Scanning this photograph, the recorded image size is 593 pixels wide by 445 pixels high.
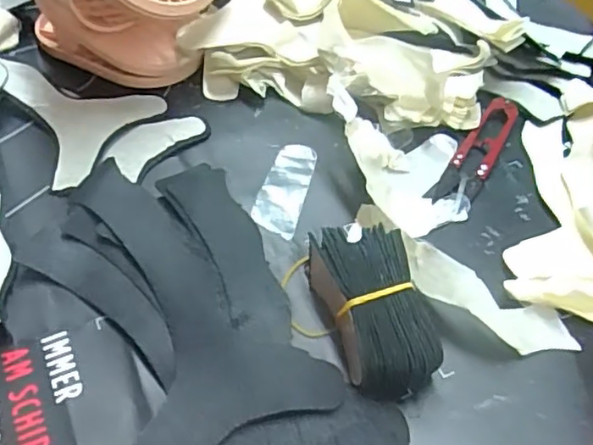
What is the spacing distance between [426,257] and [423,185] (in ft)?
0.236

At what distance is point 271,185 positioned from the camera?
359 mm

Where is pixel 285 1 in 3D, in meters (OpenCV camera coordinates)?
(-0.008, -0.147, 0.399)

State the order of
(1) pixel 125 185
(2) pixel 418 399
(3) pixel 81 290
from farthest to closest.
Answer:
(1) pixel 125 185 → (3) pixel 81 290 → (2) pixel 418 399

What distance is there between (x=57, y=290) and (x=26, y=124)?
0.433 feet

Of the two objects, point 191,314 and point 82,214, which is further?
point 82,214

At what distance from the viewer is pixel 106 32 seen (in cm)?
37.4

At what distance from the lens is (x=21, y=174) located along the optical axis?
0.363 meters

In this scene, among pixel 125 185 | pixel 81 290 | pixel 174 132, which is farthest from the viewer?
pixel 174 132

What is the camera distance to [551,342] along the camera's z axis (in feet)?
0.976

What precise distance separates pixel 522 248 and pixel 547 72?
155 mm

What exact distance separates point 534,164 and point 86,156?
275mm

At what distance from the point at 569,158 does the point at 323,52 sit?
166mm

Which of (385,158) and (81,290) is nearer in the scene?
(81,290)

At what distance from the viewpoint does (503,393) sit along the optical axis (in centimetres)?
28.5

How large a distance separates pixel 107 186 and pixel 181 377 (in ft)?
0.416

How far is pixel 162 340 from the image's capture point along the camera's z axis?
290mm

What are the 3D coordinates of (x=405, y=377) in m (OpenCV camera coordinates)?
(0.049, 0.070, 0.274)

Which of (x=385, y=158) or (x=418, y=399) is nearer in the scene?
(x=418, y=399)

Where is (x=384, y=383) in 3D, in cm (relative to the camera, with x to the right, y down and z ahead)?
(4.0, 7.3, 27.5)

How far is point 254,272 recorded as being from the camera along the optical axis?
0.315m

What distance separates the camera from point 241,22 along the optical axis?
40.2 cm

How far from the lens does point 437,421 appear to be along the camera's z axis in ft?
0.907
